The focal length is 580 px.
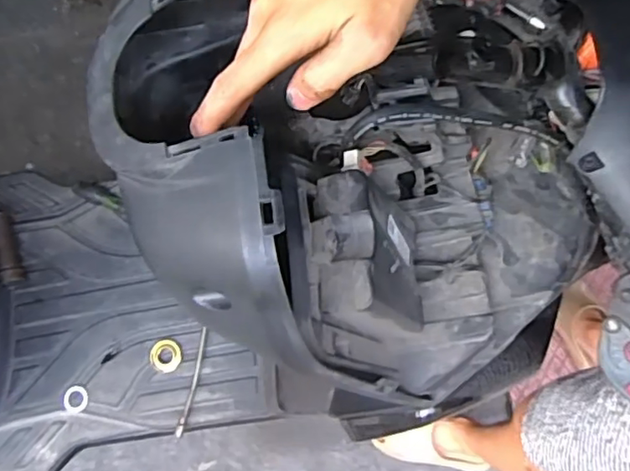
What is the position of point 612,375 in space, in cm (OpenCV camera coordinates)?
(19.9, 9.3, 42.3)

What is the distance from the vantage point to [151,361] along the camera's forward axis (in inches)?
32.31

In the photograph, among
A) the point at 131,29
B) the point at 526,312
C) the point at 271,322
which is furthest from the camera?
the point at 526,312

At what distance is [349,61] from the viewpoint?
11.71 inches

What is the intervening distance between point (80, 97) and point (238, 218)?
1.219m

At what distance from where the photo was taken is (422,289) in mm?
418

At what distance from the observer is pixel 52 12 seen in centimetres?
137.6

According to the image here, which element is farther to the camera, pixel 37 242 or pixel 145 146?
pixel 37 242

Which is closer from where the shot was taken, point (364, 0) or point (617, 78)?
point (364, 0)

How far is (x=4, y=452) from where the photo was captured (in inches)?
33.11

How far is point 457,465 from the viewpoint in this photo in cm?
113.6

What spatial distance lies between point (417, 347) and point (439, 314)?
2.8cm

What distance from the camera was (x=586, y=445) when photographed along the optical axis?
2.033ft

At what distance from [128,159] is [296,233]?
10.2 centimetres

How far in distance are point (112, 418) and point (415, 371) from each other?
570 millimetres

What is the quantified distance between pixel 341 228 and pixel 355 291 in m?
0.040

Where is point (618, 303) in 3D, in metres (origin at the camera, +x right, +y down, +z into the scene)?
(0.209, 0.046, 0.431)

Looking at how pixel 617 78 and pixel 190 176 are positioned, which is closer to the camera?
pixel 190 176

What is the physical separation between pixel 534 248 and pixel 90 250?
0.660m

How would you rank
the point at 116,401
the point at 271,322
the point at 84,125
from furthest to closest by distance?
the point at 84,125 > the point at 116,401 > the point at 271,322

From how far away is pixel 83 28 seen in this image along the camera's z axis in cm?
137.6

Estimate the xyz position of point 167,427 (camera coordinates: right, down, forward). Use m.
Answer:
(-0.210, 0.271, 0.820)

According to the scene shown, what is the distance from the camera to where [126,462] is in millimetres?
1171
